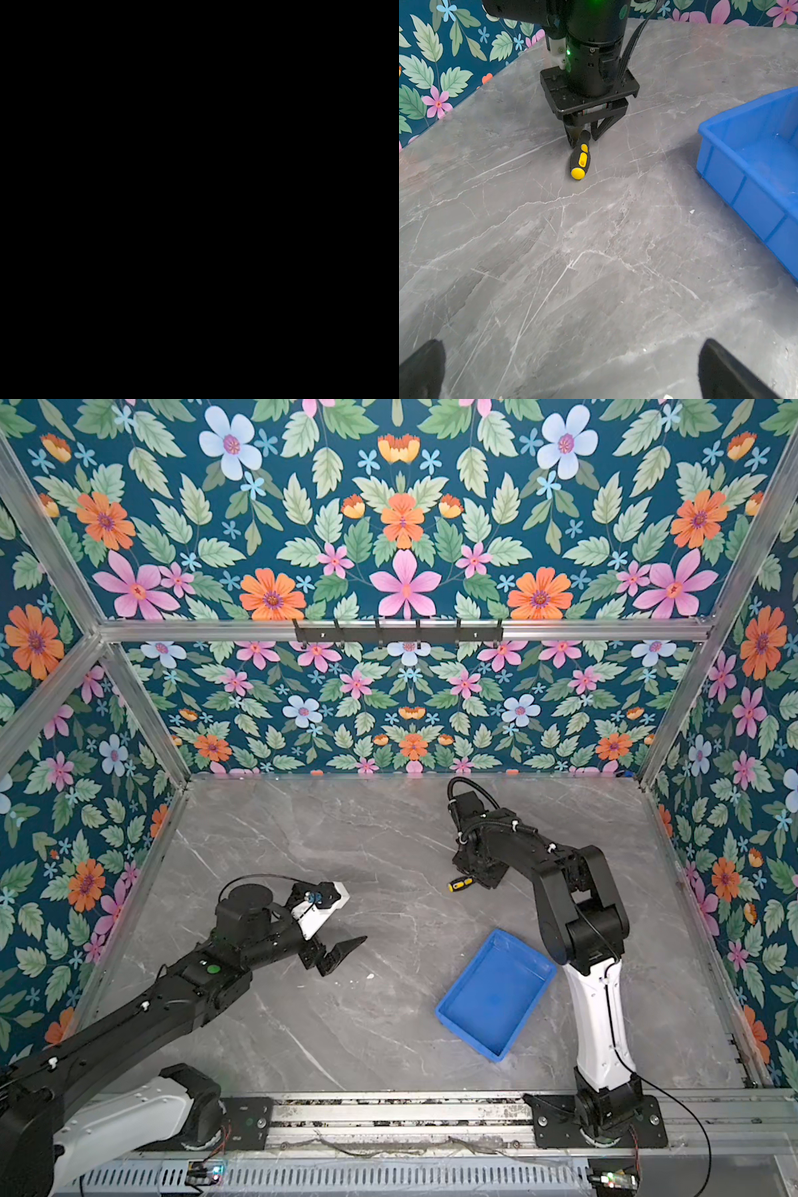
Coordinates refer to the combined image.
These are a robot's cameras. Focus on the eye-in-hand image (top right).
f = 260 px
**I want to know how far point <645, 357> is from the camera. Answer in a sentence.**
Point <645, 357> has a depth from the camera of 22.2 centimeters.

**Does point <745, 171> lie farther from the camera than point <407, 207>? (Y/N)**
N

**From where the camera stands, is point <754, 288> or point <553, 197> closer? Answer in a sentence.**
Of point <553, 197> and point <754, 288>, the one nearer the lens is point <754, 288>.

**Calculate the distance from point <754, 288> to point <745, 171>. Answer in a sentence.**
Between point <754, 288> and point <745, 171>, the distance is 10.1 centimeters.

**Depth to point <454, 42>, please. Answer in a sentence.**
From the look of it, point <454, 42> is 49.5 centimeters from the camera.

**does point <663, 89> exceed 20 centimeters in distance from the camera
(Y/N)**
Y

